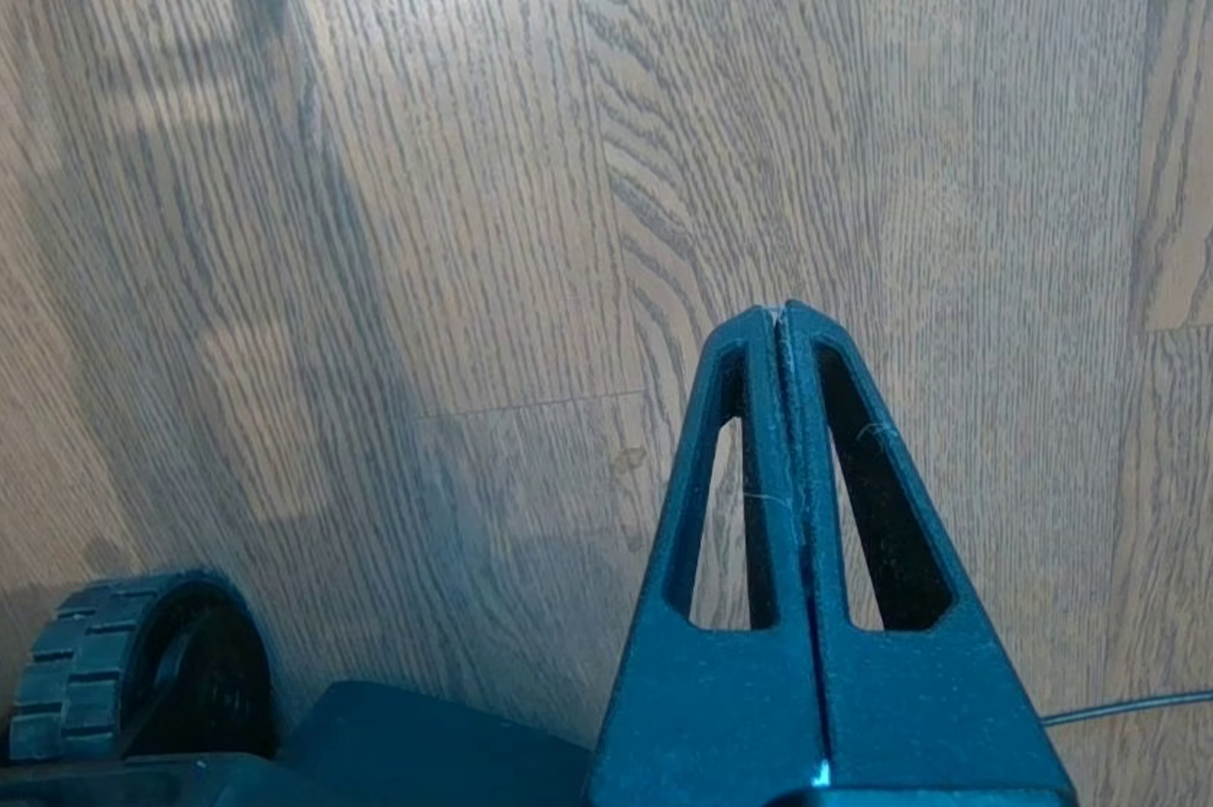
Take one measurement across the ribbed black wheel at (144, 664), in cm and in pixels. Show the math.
Real span ≈ 12.1 cm
Edge pixels: (24, 670), (264, 660)
Span in the image = √((264 - 24)² + (670 - 660)²) = 240 px
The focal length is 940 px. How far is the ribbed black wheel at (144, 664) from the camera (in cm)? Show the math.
Distance = focal length × real span / span in the image = 940 × 12.1 / 240 = 47.4 cm
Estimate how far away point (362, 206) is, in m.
0.46
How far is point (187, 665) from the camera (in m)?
0.48
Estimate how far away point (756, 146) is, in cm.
44.2
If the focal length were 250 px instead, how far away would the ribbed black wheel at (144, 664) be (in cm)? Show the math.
Distance = focal length × real span / span in the image = 250 × 12.1 / 240 = 12.6 cm
